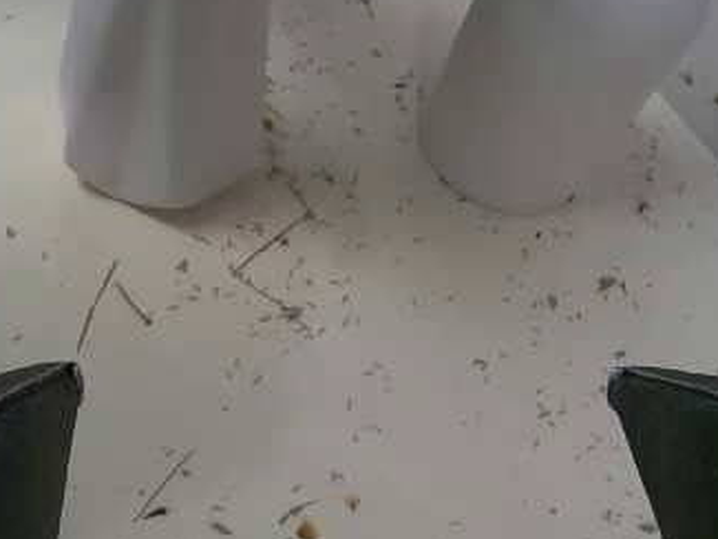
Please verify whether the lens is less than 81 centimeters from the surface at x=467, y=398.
Yes
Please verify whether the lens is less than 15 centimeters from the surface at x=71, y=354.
No
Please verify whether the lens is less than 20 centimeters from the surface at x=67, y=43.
No
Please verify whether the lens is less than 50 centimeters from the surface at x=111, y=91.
Yes
